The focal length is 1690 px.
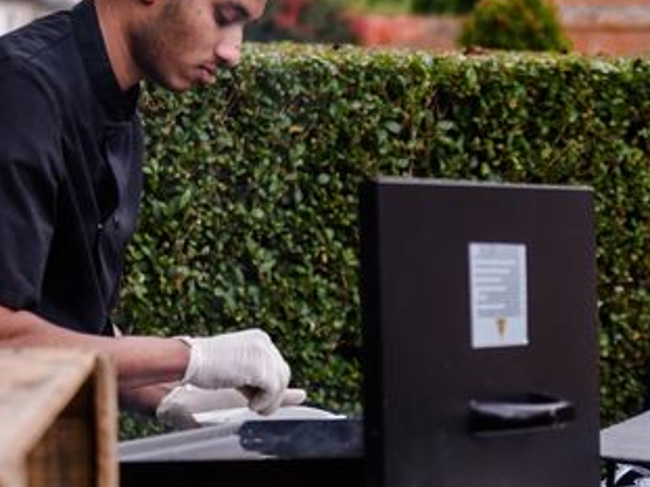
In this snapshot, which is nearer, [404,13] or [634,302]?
[634,302]

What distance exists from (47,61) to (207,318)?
11.3ft

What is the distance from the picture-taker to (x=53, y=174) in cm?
225

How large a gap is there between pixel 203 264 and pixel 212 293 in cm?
10

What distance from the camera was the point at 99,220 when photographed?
2.46 m

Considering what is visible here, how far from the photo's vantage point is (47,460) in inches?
68.1

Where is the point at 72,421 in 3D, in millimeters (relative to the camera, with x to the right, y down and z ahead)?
(-258, 181, 1721)

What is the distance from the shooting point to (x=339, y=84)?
5.92m

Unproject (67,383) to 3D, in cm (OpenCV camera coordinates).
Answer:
(-23, 13, 154)

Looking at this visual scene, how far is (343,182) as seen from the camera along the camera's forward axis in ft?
19.7

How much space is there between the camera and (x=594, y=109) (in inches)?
259

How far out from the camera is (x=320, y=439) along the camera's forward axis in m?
1.91

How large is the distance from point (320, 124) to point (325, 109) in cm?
5

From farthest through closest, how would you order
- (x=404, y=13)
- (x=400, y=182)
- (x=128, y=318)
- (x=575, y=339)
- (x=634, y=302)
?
(x=404, y=13), (x=634, y=302), (x=128, y=318), (x=575, y=339), (x=400, y=182)

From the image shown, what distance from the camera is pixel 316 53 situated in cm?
595

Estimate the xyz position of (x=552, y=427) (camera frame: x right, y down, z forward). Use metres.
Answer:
(0.26, 0.21, 1.97)

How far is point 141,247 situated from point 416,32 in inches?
1104

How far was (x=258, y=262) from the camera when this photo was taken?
5800mm

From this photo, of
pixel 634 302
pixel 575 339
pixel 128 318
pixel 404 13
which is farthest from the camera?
pixel 404 13

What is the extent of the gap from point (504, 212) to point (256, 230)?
3883 millimetres

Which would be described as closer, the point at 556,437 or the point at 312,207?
the point at 556,437

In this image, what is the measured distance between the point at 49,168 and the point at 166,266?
3326mm

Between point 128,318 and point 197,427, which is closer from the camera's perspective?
point 197,427
